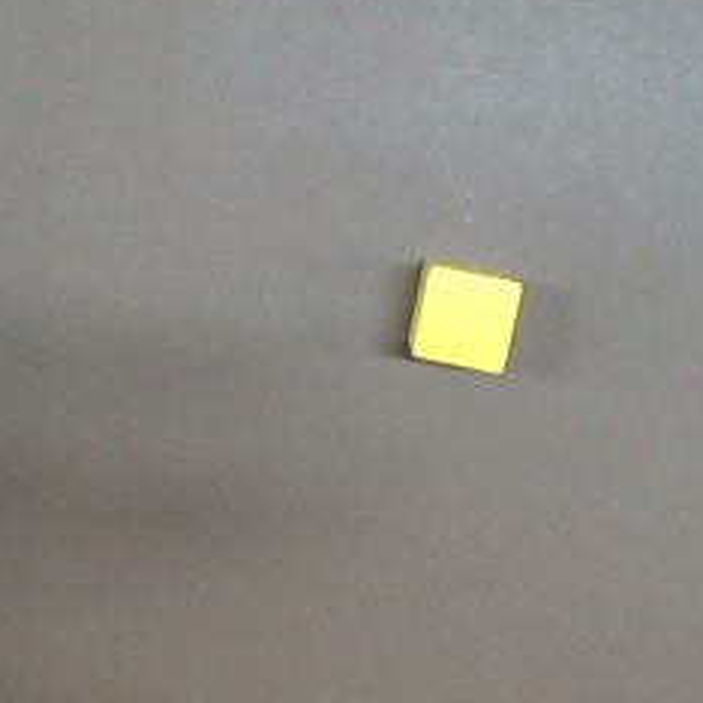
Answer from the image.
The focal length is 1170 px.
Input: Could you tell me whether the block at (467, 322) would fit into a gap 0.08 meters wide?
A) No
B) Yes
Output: B) Yes
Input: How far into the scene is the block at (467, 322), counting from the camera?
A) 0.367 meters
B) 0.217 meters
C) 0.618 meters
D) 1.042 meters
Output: C) 0.618 meters
